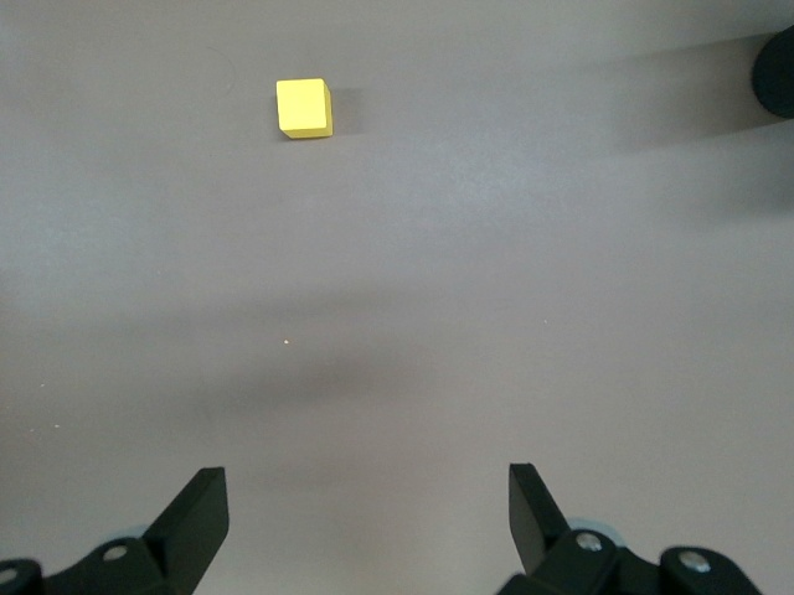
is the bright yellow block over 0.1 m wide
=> No.
